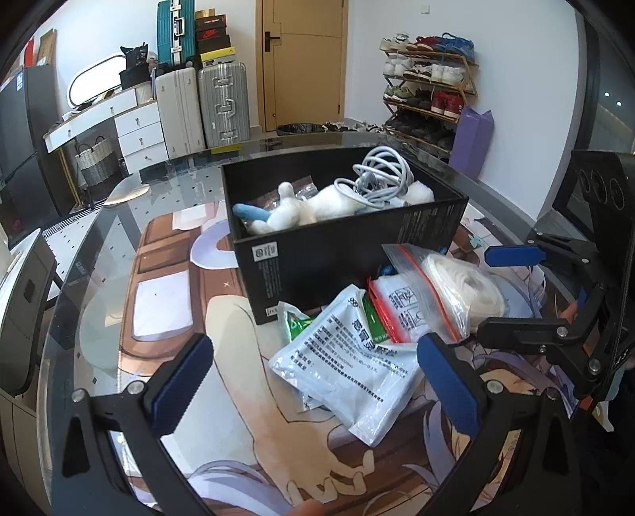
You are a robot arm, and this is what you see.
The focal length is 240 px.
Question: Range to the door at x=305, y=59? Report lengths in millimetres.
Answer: Its depth is about 1713 millimeters.

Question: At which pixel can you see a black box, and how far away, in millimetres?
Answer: x=317, y=254, 138 millimeters

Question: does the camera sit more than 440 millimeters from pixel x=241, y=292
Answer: nope

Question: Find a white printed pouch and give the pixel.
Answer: x=345, y=364

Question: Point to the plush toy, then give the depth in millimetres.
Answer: x=293, y=206, 156 millimeters

